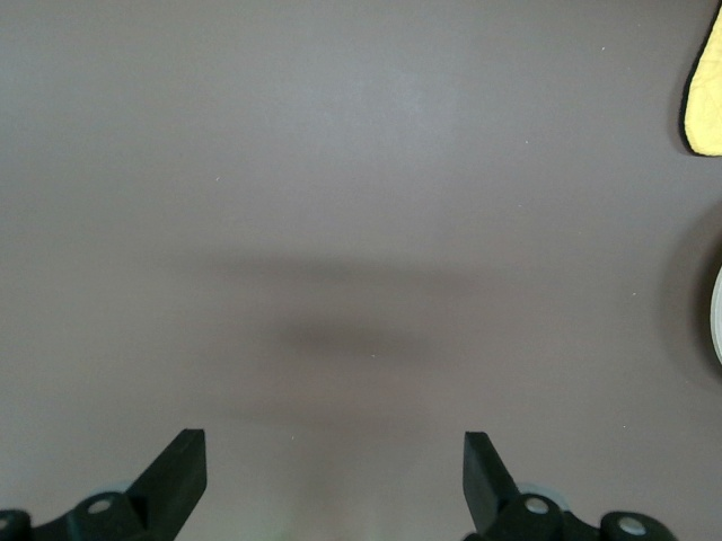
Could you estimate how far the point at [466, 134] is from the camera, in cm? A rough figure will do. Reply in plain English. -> Its depth is about 51 centimeters.
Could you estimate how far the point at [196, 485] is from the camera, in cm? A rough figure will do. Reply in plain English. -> Its depth is about 14 centimeters.
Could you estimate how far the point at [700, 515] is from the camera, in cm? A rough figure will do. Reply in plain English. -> Its depth is about 63 centimeters.
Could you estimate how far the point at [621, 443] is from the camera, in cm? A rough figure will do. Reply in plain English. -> Its depth is about 60 centimeters.
